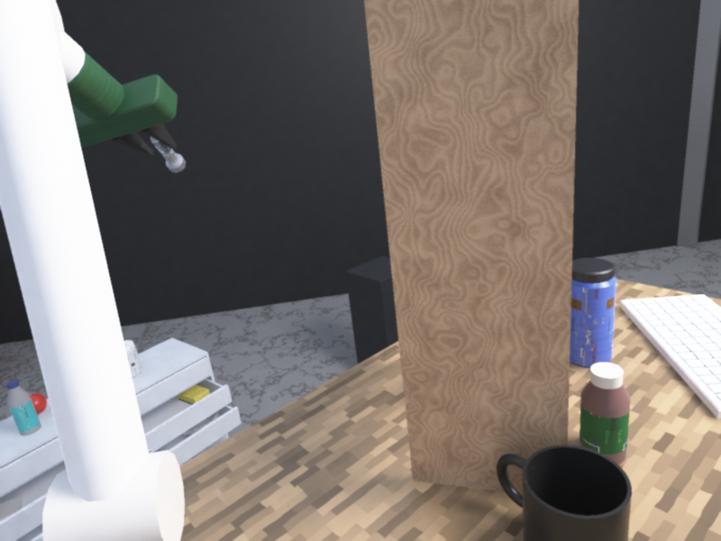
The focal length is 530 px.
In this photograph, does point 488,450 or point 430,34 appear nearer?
point 430,34

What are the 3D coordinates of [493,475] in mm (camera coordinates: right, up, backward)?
(134, -207, -538)

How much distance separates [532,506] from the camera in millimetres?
437

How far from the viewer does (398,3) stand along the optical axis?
0.40 metres

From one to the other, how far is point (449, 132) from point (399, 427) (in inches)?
15.01

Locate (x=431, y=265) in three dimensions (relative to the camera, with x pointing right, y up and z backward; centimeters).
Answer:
(6.3, 0.4, -47.4)

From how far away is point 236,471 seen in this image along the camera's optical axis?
24.29 inches

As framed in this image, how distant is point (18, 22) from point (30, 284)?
0.538 feet

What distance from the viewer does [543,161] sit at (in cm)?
41.5

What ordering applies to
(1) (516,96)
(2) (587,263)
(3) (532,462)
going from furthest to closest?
(2) (587,263) → (3) (532,462) → (1) (516,96)

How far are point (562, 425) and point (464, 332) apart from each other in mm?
127

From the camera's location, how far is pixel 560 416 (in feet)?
1.61

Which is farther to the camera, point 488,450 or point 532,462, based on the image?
point 488,450

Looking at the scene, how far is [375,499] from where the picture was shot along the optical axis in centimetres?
55.1

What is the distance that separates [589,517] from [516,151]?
28.6cm

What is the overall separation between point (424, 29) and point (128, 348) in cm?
171.2

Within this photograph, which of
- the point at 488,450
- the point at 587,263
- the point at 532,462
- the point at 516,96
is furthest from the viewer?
the point at 587,263

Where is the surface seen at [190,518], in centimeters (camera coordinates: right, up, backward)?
(-17.7, -25.8, -55.7)

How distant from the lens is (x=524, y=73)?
0.40 m

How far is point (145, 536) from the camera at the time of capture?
0.38 m

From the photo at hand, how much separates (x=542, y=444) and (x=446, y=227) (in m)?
0.23

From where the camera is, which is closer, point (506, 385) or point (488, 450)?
point (506, 385)

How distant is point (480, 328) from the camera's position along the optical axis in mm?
482
